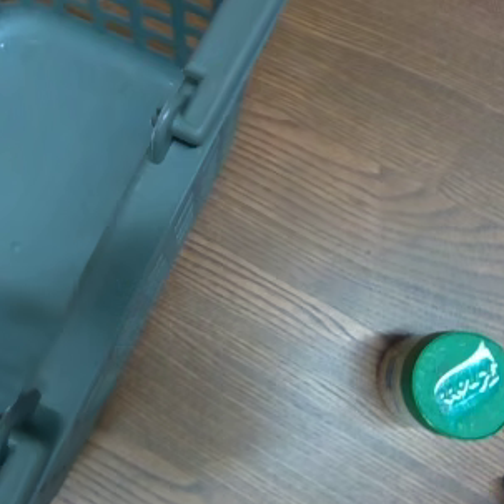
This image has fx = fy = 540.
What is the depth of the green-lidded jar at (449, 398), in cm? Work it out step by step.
Actual size ≈ 6.2 cm
Opposite edges: (449, 331), (449, 436)
Apparent size = 436 − 331 = 105 px
Distance from the camera = focal length × actual size ÷ apparent size = 540 × 6.2 ÷ 105 = 31.9 cm
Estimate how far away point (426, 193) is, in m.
0.434
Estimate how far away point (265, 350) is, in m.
0.415
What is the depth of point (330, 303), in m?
0.420
